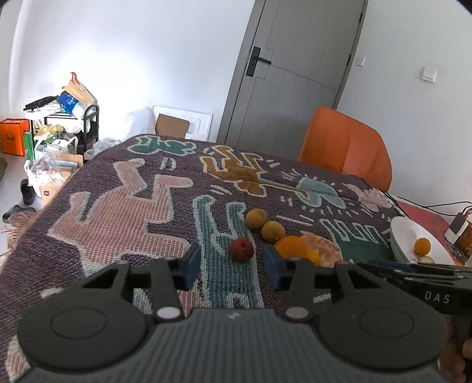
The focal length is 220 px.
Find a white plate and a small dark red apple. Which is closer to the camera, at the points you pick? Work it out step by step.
White plate: pixel (405, 230), depth ≈ 33.3 cm
Small dark red apple: pixel (241, 250), depth ≈ 21.4 cm
Compare the depths: 21.4 < 33.3
Answer: small dark red apple
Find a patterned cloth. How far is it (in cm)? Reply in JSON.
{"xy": [153, 196], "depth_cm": 27.5}
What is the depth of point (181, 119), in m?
1.55
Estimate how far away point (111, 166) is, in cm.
30.2
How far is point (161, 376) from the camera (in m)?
0.04
